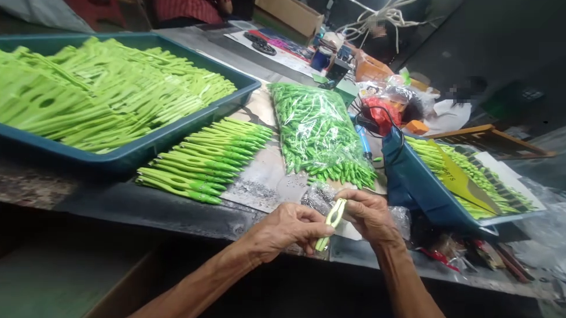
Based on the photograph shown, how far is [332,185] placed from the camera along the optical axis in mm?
424

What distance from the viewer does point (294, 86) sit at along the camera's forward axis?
53.7 centimetres

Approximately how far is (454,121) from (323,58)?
3.561 feet

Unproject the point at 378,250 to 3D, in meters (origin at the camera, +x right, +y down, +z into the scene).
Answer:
(0.141, 0.180, 0.243)

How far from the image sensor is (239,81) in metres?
0.512

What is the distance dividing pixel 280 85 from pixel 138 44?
335mm

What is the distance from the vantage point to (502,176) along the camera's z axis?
450 millimetres

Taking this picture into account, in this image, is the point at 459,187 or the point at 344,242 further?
the point at 459,187

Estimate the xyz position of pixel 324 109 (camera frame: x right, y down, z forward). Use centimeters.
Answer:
(11.8, -18.2, 50.2)

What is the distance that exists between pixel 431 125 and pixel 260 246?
5.985 feet

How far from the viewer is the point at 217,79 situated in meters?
0.486

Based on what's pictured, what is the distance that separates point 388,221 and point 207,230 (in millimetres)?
248

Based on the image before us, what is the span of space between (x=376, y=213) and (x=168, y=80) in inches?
19.20

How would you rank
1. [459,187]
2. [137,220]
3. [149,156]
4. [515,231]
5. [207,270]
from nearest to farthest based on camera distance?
[207,270], [137,220], [149,156], [459,187], [515,231]

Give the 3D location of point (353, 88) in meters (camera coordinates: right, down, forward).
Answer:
(0.290, -0.383, 0.719)

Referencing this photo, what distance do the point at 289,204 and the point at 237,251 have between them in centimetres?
8.2

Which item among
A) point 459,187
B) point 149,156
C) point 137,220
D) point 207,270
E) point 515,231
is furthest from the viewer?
point 515,231

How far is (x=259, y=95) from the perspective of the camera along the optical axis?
0.604 metres

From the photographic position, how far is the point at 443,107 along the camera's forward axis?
1249mm

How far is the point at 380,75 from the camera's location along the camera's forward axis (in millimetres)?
1512

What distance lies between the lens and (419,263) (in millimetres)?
322

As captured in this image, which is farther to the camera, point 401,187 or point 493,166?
point 493,166
